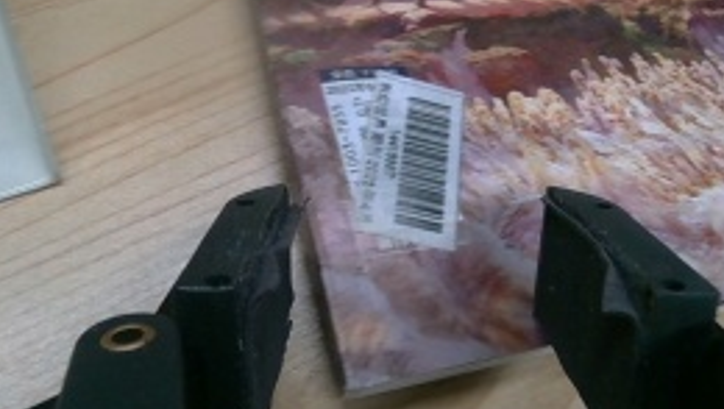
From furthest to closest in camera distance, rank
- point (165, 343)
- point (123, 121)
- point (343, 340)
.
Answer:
point (123, 121), point (343, 340), point (165, 343)

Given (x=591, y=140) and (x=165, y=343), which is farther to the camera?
(x=591, y=140)

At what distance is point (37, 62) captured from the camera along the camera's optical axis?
0.408 ft

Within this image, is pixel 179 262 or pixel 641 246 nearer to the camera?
pixel 641 246

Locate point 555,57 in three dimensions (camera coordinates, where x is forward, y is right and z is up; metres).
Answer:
(0.146, 0.046, 0.036)

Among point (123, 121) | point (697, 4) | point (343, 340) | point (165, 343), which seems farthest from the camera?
point (697, 4)

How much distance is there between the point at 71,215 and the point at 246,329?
5.6 centimetres

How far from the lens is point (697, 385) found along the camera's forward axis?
0.228ft

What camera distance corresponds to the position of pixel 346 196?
11.3 centimetres

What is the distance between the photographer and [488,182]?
0.12m

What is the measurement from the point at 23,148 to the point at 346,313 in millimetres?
69

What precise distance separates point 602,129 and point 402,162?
50 millimetres

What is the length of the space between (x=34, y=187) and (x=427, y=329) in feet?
0.25

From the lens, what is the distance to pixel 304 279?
11.0 centimetres

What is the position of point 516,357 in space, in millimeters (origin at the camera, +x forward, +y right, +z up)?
(104, 26, -26)

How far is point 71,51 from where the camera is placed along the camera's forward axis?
12.8cm

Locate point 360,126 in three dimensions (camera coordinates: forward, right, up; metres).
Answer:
(0.122, 0.000, 0.016)

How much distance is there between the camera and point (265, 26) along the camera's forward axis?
13.1cm

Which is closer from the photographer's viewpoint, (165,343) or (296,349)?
(165,343)

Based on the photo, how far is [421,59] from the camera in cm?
13.5

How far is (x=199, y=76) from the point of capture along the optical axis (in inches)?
5.18

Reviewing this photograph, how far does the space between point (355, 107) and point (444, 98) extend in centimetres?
2.0

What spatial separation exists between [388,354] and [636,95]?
0.300 ft
